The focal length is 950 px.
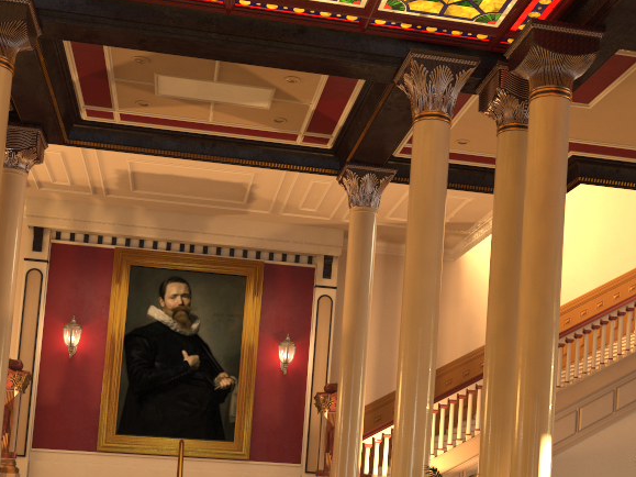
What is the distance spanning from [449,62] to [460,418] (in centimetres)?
576

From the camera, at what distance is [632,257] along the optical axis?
18.2 metres

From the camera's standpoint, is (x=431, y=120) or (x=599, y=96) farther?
(x=599, y=96)

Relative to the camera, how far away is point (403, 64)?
9.29 meters

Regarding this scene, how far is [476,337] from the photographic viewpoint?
17.4 meters

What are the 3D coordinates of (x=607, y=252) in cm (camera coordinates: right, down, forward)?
(550, 27, 1817)

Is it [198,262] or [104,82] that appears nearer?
[104,82]

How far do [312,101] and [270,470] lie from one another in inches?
288

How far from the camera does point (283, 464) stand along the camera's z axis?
1605 centimetres

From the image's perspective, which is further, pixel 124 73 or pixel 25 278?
pixel 25 278

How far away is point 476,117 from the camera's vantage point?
11.3 meters

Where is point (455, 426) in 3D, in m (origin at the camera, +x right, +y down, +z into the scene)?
(2.54, 3.38, 16.90)

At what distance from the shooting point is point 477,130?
1168 centimetres

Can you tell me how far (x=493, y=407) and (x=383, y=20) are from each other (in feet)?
12.0

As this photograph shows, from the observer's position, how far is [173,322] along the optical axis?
53.6ft

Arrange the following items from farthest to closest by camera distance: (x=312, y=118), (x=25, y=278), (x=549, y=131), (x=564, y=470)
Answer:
(x=25, y=278) → (x=564, y=470) → (x=312, y=118) → (x=549, y=131)

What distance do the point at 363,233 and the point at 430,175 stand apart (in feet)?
10.5

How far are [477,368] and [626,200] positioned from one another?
4428 millimetres

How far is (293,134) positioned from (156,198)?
4.21m

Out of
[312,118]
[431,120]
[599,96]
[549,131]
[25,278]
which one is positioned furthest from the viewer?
[25,278]

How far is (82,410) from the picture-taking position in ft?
51.8

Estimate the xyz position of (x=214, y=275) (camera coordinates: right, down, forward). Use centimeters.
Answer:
(-176, 65, 1666)

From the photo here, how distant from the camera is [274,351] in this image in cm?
1651
